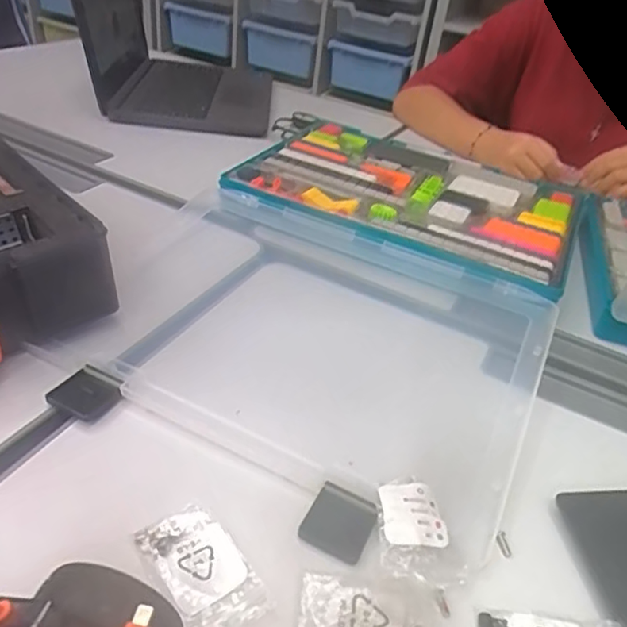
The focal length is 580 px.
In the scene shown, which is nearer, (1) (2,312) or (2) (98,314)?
(1) (2,312)

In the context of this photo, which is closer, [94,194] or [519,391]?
[519,391]

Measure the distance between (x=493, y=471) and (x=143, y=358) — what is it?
0.858 ft

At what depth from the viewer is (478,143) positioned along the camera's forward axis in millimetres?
819

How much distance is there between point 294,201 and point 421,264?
0.478 ft

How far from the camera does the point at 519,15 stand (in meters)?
0.91

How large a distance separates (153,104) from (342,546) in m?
0.77

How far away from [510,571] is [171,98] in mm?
846

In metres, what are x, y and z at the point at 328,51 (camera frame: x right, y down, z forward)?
(0.053, -0.905, 1.989)

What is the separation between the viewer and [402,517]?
330mm

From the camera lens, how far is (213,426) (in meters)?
0.38

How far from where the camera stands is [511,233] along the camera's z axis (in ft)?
1.92

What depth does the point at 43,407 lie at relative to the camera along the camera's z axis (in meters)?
0.39

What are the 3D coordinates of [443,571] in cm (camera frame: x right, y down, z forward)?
(7.2, 14.3, 31.9)

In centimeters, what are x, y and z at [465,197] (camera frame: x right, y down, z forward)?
(16.9, -12.9, 64.0)

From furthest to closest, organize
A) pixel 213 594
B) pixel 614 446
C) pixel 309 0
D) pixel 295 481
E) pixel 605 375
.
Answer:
pixel 309 0 > pixel 605 375 > pixel 614 446 > pixel 295 481 > pixel 213 594

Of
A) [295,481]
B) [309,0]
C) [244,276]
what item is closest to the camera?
[295,481]

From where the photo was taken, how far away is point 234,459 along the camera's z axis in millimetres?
363

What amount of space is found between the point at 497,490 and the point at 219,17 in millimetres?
2178

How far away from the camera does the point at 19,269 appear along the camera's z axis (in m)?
0.37

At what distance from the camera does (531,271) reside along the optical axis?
0.53 m

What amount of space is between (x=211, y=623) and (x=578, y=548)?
0.703ft

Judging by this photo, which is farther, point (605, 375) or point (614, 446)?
point (605, 375)
